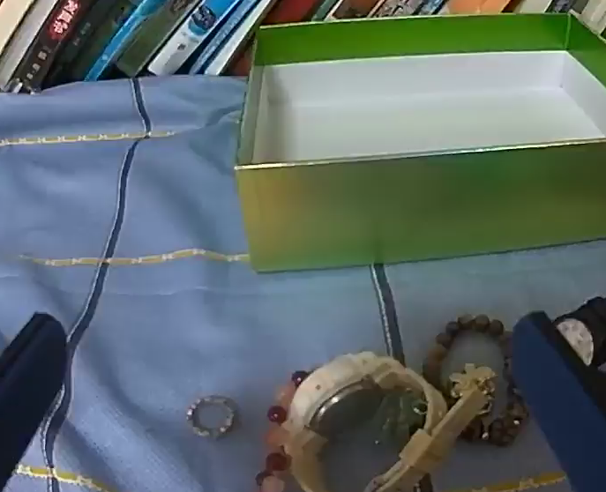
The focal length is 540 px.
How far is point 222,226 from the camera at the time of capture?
1.136ft

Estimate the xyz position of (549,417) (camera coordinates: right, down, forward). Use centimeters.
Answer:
(4.7, 3.4, 9.3)

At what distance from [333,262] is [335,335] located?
4.8cm

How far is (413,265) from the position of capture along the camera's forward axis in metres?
0.306

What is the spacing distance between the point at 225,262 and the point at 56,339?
0.723 ft

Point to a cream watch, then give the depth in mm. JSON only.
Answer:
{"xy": [376, 422], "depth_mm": 238}

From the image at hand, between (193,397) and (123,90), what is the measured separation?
0.923ft

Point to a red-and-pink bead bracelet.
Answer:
(279,453)

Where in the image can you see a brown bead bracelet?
[464, 352]

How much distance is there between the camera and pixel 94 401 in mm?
246

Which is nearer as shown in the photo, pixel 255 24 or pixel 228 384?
pixel 228 384

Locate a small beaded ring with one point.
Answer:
(213, 413)

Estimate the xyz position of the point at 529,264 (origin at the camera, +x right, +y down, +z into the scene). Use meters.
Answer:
(0.132, 0.014, 0.298)

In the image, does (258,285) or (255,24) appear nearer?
(258,285)

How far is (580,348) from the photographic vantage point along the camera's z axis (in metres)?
0.221

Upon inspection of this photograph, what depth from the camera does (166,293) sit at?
30.6 cm

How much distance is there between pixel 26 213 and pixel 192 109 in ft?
0.532

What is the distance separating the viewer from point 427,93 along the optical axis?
1.456 ft

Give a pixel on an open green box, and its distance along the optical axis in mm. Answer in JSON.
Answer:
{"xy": [464, 175], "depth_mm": 266}

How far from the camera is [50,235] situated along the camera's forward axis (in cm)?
35.1

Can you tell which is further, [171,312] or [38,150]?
[38,150]

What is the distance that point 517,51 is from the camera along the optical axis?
42.5cm
